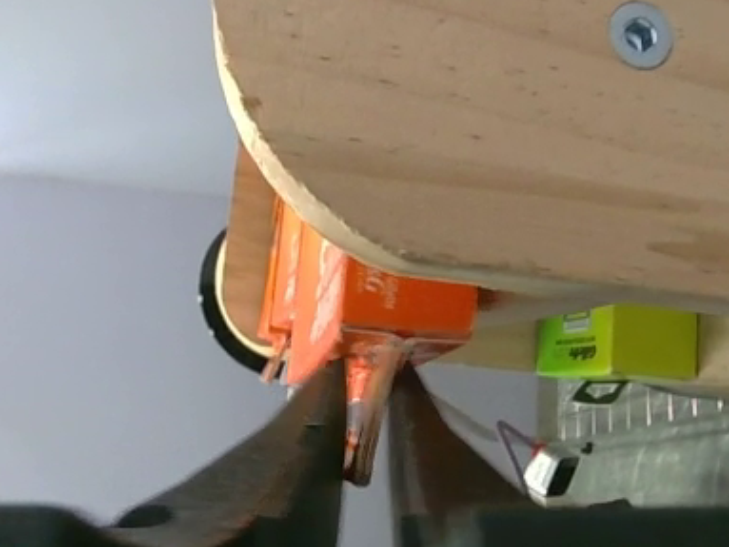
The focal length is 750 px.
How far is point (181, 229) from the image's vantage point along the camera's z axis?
3.514ft

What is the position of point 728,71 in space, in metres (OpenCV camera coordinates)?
(0.052, -0.029, 0.105)

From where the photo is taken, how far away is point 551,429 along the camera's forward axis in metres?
1.07

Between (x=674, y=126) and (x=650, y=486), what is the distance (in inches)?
31.52

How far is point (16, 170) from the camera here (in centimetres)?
101.1

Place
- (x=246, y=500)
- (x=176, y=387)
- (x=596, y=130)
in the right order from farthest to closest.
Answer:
1. (x=176, y=387)
2. (x=596, y=130)
3. (x=246, y=500)

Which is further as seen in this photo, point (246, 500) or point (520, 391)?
point (520, 391)

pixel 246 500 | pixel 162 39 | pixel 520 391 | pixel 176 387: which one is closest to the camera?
pixel 246 500

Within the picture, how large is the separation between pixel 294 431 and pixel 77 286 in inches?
39.20

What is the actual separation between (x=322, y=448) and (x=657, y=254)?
5.4 centimetres

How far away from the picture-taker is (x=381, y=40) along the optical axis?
0.10 meters

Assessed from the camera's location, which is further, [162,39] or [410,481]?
[162,39]

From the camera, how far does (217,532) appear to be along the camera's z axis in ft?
0.22

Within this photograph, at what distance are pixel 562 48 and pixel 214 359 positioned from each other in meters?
0.98

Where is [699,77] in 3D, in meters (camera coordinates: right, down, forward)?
(0.048, -0.028, 0.104)

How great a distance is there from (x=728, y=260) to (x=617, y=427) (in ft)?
2.81

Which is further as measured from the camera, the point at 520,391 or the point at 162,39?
the point at 520,391

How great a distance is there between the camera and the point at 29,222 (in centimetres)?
102.9

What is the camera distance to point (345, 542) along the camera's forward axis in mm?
1017

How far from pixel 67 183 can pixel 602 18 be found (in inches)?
41.55

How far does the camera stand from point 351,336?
0.398ft

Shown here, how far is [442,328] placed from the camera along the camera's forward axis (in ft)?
0.39

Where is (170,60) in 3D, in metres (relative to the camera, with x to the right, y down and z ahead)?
(-0.198, -0.218, 0.773)
